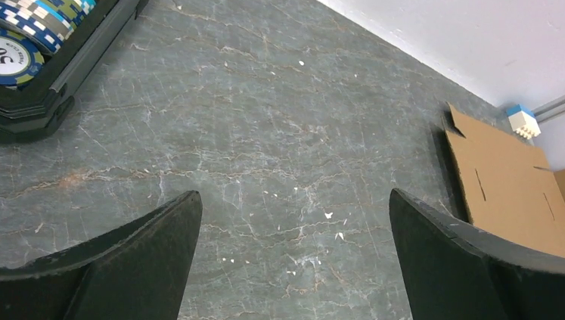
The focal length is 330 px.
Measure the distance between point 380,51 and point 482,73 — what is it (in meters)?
0.284

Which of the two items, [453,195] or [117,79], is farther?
[453,195]

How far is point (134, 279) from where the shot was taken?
91mm

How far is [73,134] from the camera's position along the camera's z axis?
0.255 meters

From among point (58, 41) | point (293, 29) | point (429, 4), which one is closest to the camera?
point (58, 41)

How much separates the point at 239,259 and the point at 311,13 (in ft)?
1.220

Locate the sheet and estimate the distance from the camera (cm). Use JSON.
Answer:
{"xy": [513, 187], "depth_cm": 60.3}

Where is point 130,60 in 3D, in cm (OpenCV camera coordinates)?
(-13.8, -9.0, 30.3)

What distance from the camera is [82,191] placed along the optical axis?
0.795 feet

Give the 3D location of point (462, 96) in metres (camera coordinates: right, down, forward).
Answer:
(0.368, -0.130, 0.646)

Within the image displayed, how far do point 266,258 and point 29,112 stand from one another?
20.0cm

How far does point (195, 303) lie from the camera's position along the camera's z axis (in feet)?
0.818

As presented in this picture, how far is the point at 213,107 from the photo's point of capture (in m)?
0.329

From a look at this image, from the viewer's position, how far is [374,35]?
0.554 metres

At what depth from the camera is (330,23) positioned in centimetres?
50.0

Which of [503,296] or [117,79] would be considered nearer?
[503,296]

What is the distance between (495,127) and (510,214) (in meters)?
0.212

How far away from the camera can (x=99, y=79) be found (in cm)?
28.2
